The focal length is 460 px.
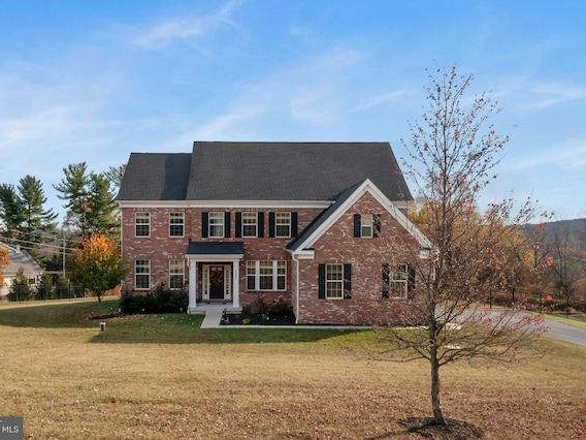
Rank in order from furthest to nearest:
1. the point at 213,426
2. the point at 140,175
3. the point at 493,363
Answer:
1. the point at 140,175
2. the point at 493,363
3. the point at 213,426

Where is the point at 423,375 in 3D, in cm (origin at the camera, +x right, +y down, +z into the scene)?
(390, 464, 1387)

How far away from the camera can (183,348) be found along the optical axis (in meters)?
17.5

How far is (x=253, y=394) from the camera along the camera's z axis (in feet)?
35.0

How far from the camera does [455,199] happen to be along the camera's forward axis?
8.96m

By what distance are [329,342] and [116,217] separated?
43.4m

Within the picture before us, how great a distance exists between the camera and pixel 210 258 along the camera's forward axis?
2560cm

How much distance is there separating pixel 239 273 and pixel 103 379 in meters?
15.6

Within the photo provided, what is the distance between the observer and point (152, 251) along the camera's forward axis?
2820cm

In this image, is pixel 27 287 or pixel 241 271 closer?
pixel 241 271

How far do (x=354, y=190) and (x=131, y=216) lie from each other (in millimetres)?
14132

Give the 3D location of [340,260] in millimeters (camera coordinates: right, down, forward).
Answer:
(2323, 1977, 22424)

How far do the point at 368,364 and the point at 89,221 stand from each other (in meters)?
45.7

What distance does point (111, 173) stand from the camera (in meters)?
57.3

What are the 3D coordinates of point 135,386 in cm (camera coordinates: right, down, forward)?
(-379, 402, 1102)

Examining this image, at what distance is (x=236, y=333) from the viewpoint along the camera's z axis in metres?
20.6

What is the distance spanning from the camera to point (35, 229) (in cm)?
5703

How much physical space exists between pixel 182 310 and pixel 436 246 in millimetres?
19646

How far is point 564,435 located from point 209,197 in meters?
21.9

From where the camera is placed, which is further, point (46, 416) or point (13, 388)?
point (13, 388)

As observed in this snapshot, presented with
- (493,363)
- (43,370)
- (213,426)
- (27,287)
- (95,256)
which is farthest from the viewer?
(27,287)

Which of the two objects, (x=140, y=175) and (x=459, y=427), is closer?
(x=459, y=427)

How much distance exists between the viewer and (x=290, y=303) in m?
26.8
